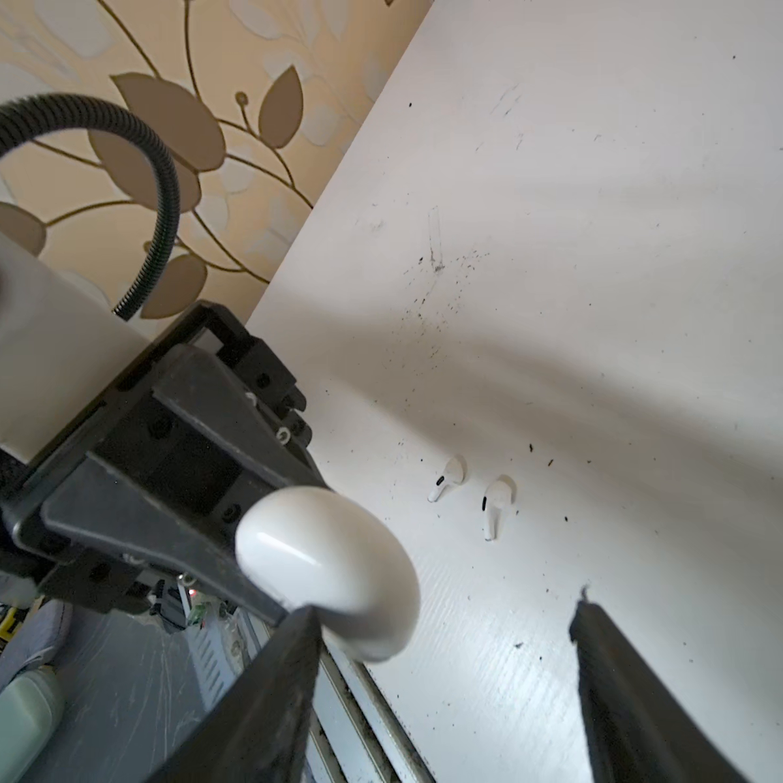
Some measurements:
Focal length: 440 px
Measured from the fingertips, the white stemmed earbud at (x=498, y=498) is 6.7 inches away.
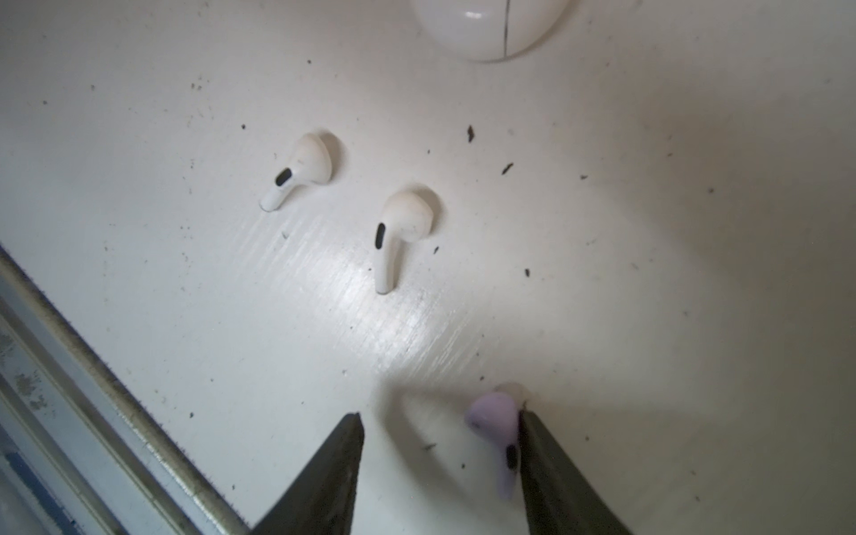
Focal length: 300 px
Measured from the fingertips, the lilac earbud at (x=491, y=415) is 0.7 inches away.
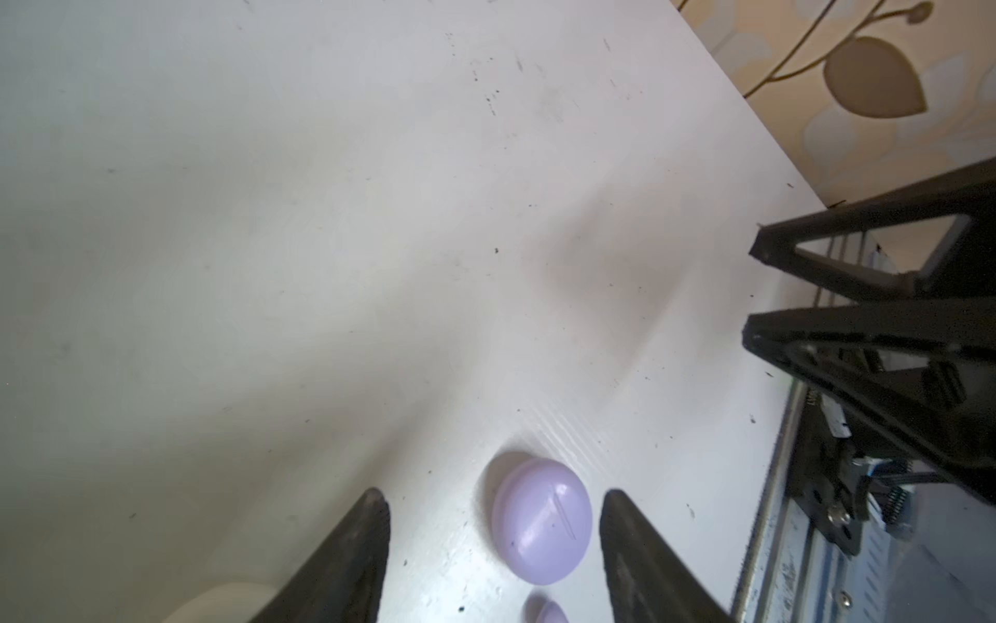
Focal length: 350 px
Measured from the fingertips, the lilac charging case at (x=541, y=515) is 3.3 inches away.
